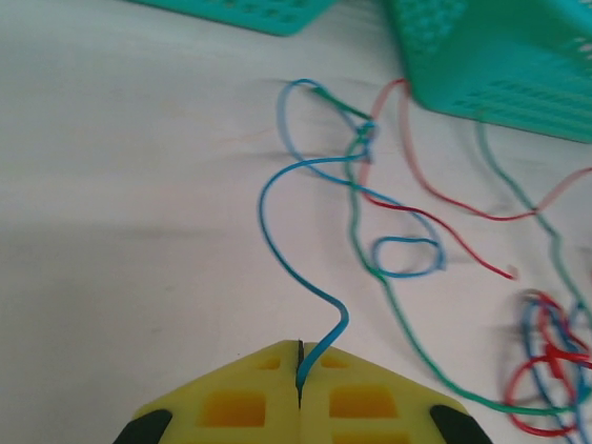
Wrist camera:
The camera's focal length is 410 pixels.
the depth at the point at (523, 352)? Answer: approx. 21.6 cm
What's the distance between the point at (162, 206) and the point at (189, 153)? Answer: approx. 2.9 cm
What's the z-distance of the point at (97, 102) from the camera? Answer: approx. 17.4 cm
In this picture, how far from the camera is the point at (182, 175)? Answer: approx. 17.7 cm
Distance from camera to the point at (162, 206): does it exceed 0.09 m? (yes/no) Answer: yes
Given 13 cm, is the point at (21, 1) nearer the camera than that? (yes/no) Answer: no
